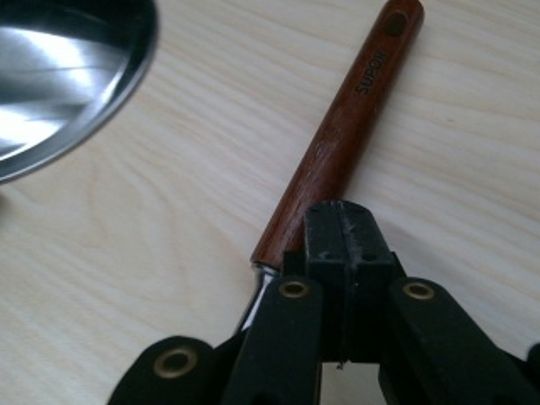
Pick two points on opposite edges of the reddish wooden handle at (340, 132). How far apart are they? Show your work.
Actual size ≈ 1.8 cm
Endpoints: (321, 122), (364, 145)
Size in pixels = sqrt((364 - 321)^2 + (145 - 122)^2) = 49 px
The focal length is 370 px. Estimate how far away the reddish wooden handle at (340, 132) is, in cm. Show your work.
Depth = focal length * actual size / size in pixels = 370 * 1.8 / 49 = 13.6 cm
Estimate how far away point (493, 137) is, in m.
0.136
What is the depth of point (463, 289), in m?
0.115
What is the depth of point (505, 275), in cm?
11.6
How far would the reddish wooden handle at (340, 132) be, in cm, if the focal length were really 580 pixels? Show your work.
Depth = focal length * actual size / size in pixels = 580 * 1.8 / 49 = 21.3 cm
